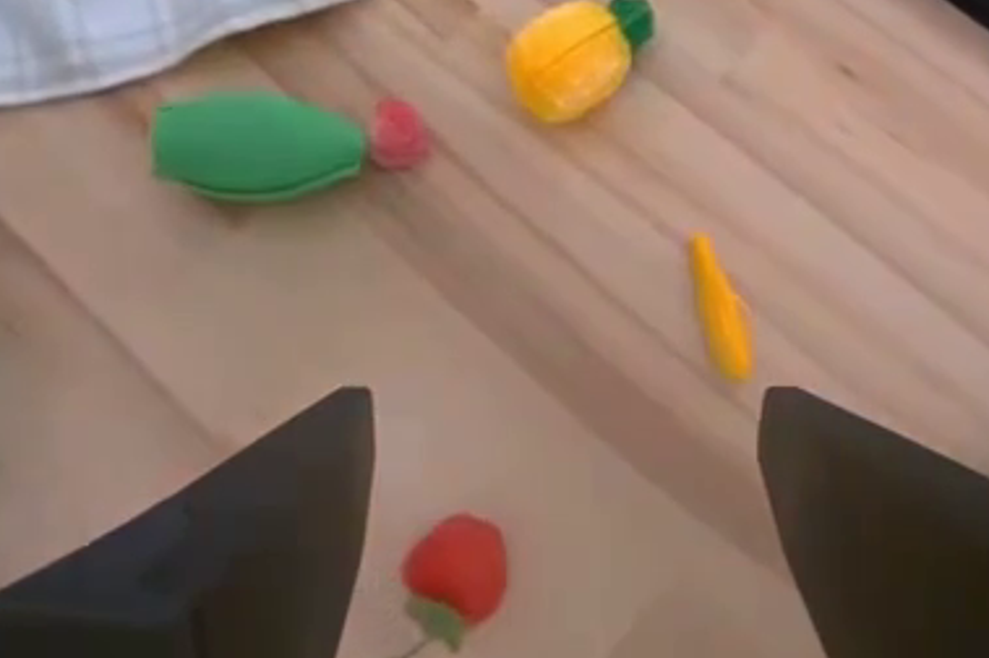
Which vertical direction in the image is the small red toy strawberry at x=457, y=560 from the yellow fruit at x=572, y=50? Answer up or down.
down
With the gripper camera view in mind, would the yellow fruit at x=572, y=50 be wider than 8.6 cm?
no
